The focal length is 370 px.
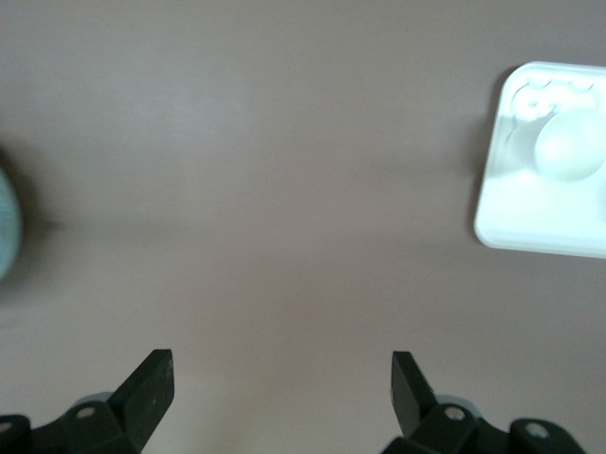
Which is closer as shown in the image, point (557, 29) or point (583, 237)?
point (557, 29)

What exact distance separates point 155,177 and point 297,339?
29.2 centimetres

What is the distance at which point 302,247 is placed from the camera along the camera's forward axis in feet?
1.616

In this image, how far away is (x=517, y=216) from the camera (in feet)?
1.523

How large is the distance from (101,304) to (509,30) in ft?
2.072

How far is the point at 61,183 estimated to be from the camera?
19.11 inches

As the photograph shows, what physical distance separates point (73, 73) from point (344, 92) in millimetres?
331

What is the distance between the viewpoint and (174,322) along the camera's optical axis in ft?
1.726

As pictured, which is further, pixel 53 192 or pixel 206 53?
pixel 53 192

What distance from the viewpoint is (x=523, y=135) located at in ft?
1.378

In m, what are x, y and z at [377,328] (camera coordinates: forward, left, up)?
(0.515, -0.104, -0.142)

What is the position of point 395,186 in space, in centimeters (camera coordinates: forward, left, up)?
(47.0, -11.8, 5.1)

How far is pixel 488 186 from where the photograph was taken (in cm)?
45.8

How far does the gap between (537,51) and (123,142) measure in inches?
20.14

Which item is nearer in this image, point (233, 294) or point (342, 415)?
point (233, 294)

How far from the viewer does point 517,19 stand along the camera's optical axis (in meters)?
0.421

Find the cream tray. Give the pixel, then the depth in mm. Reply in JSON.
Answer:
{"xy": [531, 223], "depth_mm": 466}

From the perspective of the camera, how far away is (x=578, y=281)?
48.9cm
